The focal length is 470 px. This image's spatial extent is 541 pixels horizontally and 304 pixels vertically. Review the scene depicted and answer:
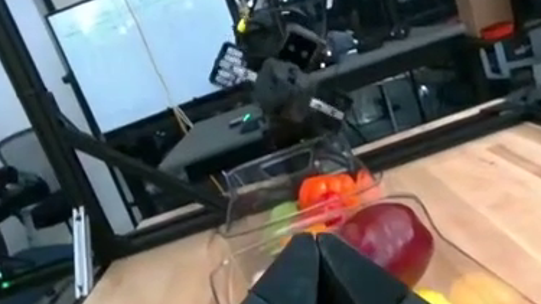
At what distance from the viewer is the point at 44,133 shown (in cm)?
73.4

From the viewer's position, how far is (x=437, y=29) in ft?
4.040

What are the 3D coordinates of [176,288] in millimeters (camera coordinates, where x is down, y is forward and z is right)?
(180, 607, -123)

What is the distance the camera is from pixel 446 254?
1.520 ft

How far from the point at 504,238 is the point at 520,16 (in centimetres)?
211.2

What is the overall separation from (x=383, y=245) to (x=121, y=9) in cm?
270.9

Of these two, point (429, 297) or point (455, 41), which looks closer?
point (429, 297)

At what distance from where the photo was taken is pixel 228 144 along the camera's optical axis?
1121mm

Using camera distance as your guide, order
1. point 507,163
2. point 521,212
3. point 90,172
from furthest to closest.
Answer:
point 90,172 → point 507,163 → point 521,212

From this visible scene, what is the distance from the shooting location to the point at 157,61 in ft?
9.108

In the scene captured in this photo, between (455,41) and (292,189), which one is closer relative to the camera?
(292,189)

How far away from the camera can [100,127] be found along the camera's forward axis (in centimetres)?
282.3

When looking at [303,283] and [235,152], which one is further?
[235,152]

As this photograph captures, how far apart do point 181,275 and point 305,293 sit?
23.73 inches

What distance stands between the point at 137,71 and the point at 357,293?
2.856m

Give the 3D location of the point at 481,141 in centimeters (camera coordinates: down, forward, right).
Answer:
(-1.6, 73.6, 33.4)

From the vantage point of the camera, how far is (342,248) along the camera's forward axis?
0.095 metres

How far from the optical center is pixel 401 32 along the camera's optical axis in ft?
4.184

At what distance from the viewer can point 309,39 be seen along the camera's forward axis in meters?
0.608

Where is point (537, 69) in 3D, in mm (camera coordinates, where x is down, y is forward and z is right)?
(-440, 2498, 1432)

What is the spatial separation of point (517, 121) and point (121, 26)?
2.425 metres

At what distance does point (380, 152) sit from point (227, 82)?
13.24 inches

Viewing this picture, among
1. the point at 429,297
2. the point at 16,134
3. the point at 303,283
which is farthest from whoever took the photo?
the point at 16,134
